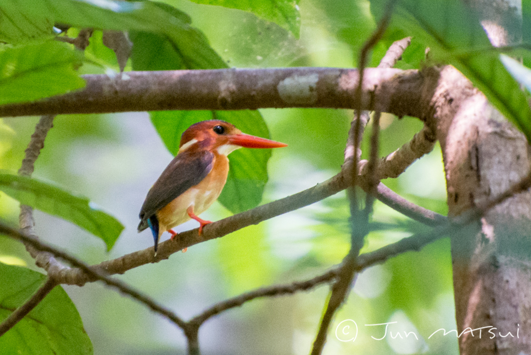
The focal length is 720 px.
need width of the green leaf located at x=239, y=160
No need to be exact. Tell me briefly. -> Best guess: 57mm.
Checking: how far is the green leaf located at x=239, y=160 from the kingfisher located at x=194, y=175? No need to be exact. Tell me briefly. -> They're about 68mm apart.
